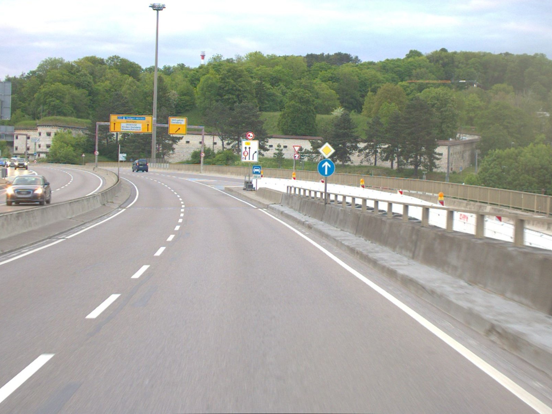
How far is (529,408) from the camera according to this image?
8124 mm

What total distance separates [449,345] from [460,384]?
7.17ft

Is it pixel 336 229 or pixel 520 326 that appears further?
pixel 336 229

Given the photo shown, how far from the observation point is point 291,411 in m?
8.06

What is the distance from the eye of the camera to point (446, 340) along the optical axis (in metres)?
11.8

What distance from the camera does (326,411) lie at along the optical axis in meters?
8.04

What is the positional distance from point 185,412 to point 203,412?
14cm

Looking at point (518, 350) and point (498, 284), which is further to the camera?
point (498, 284)

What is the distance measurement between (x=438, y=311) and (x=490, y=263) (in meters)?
1.70

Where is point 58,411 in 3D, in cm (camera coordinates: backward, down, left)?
(-794, 137, 146)

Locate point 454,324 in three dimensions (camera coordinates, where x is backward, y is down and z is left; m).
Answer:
(-13.17, 1.30, -1.99)

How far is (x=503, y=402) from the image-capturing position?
8370 mm

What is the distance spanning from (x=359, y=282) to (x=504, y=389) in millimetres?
9411

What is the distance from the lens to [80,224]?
37.3m

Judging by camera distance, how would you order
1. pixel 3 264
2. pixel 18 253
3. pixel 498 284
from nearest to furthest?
1. pixel 498 284
2. pixel 3 264
3. pixel 18 253

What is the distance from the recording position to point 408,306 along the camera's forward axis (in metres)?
14.9

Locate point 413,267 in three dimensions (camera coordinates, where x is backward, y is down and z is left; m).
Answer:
(-19.42, 0.99, -2.26)

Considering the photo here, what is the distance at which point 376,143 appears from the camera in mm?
39890

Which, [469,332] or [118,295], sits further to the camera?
[118,295]

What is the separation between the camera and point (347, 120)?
131 feet

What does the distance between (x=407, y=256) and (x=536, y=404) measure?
13.9 metres

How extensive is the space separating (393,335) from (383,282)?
6.26 meters

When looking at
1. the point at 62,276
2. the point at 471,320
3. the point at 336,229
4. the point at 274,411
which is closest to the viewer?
the point at 274,411
